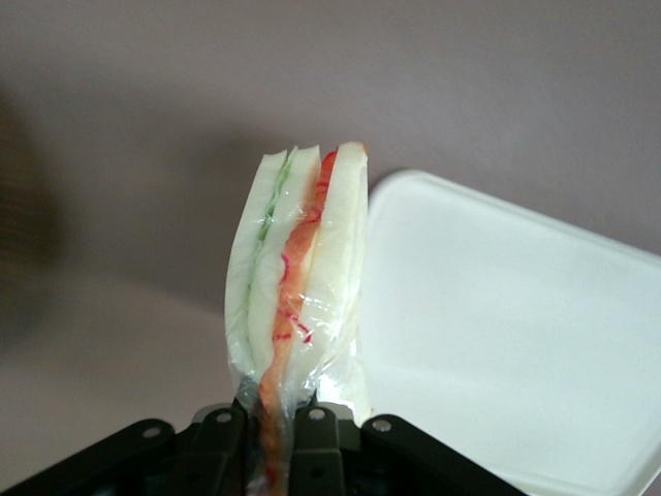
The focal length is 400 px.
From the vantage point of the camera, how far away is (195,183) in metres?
0.301

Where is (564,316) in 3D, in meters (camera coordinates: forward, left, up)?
(0.352, -0.204, -0.056)

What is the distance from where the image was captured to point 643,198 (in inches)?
12.60

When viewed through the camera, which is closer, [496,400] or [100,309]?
[100,309]

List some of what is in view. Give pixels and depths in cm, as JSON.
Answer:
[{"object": "sandwich", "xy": [305, 300], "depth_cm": 13.7}]

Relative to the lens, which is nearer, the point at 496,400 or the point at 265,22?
the point at 265,22

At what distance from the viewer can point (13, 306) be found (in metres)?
0.328

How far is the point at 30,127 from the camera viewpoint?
0.284 metres

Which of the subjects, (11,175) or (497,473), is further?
(497,473)

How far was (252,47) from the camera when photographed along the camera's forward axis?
0.273 m

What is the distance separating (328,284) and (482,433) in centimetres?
33.5

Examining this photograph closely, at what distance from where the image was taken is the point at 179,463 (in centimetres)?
9.0

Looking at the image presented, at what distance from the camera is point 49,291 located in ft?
1.066

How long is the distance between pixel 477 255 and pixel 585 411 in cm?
20.5

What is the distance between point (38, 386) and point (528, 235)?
44.3cm

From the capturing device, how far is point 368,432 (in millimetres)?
108

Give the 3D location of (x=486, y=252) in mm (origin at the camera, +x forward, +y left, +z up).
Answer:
(329, -127, 0)

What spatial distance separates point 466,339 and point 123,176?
12.26 inches
